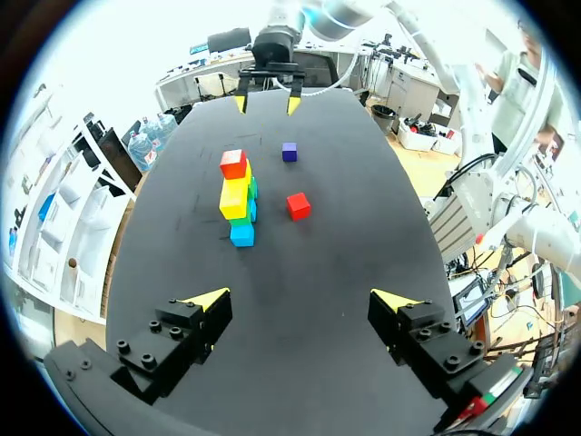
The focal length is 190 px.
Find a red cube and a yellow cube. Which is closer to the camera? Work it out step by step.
Red cube: pixel (297, 203), depth ≈ 30.7 cm
Yellow cube: pixel (234, 188), depth ≈ 24.8 cm
Comparison: 24.8 < 30.7
Closer to the camera: yellow cube
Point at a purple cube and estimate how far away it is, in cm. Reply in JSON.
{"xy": [289, 147], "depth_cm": 38.5}
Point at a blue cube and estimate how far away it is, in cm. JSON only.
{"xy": [241, 233], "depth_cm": 27.9}
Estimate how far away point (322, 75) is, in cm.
110.2
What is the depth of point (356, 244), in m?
0.30
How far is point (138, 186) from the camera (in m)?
1.48
